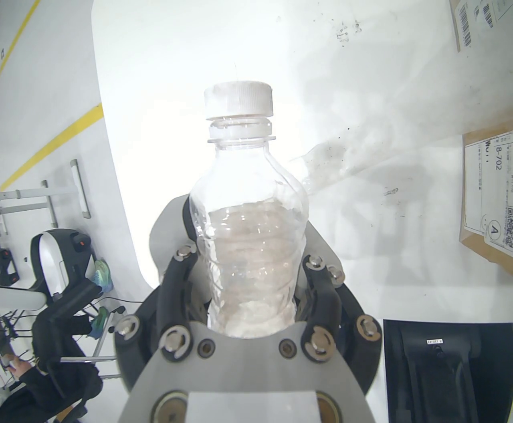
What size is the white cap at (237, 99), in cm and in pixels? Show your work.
True size: about 3.0 cm
Opposite edges: (204, 101), (271, 98)
Size in pixels = sqrt((271 - 204)^2 + (101 - 98)^2) = 67 px
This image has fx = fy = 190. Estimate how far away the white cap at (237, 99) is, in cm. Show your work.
Distance from the camera = focal length * true size / size in pixels = 190 * 3.0 / 67 = 8.5 cm
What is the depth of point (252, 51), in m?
0.22
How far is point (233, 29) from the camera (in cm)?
22.0
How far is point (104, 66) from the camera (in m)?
0.32
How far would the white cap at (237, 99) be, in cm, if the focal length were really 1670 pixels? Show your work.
Distance from the camera = focal length * true size / size in pixels = 1670 * 3.0 / 67 = 74.8 cm
